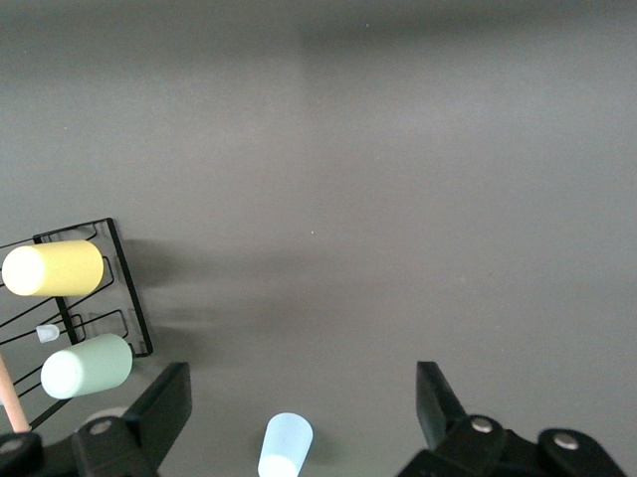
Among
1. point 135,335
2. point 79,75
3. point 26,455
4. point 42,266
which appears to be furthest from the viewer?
point 135,335

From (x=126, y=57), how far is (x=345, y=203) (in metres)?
0.36

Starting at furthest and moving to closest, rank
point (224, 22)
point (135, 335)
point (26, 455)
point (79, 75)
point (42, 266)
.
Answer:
point (135, 335) > point (79, 75) > point (224, 22) > point (42, 266) > point (26, 455)

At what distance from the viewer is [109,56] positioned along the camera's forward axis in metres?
0.52

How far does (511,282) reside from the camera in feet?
1.72

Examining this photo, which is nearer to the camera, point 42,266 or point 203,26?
point 42,266

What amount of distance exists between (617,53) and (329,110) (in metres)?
0.34

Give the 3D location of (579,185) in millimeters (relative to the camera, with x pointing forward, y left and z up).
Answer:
(485, -329, 70)

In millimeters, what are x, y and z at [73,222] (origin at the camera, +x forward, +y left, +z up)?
(586, 380, 28)

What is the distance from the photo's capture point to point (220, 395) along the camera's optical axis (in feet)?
2.05

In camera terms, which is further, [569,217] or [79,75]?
[79,75]

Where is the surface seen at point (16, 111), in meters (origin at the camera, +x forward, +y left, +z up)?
(0.555, 0.443, 0.187)

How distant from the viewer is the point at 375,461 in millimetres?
620

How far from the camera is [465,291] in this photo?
53.5 centimetres

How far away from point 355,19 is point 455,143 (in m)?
0.20

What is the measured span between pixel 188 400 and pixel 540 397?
57.8 centimetres

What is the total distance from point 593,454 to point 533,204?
18.42 inches

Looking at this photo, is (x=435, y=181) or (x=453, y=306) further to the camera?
(x=453, y=306)

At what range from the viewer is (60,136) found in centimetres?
55.6

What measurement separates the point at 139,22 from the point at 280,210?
30.9 centimetres

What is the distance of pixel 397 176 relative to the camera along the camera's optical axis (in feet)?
1.67

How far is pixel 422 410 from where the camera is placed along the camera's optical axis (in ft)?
0.46

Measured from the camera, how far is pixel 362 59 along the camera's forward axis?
48.1cm
